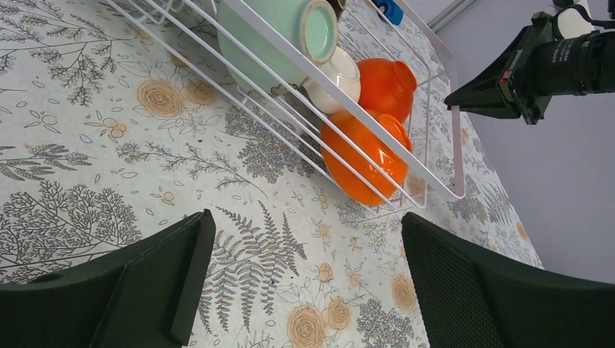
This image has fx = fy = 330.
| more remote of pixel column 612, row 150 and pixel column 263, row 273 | pixel column 612, row 150 |
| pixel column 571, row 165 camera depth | 691 mm |
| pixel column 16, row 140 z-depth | 209 mm |
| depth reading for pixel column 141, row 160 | 254 mm |
